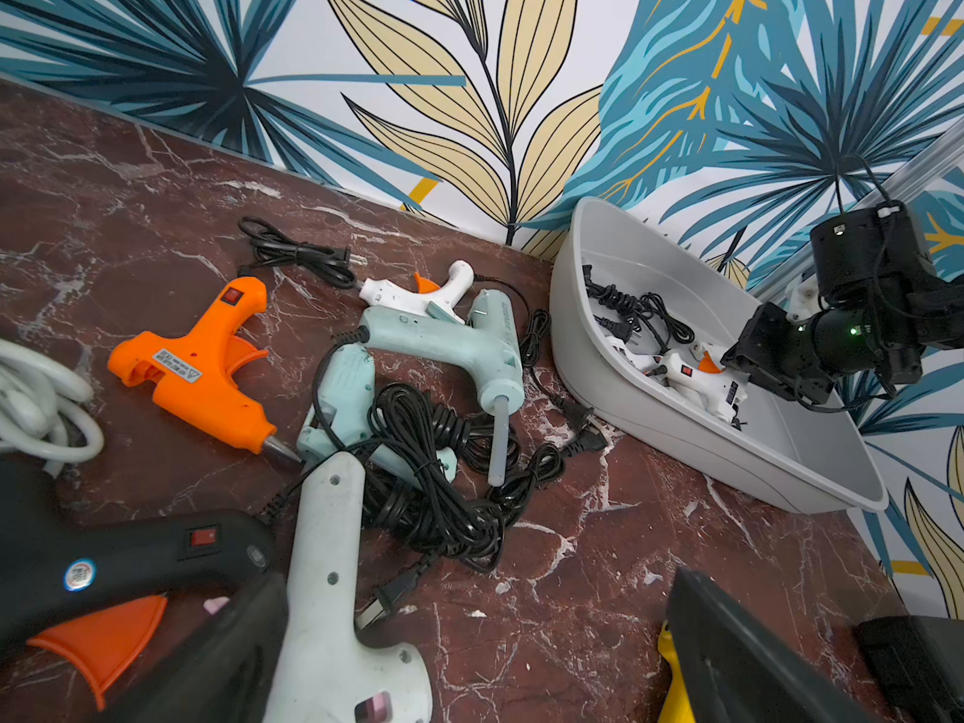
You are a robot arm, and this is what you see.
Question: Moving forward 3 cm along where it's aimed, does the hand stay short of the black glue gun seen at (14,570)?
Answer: Yep.

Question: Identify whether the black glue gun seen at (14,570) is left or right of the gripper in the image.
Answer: Left.

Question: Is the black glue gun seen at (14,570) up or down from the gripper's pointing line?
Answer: Down.

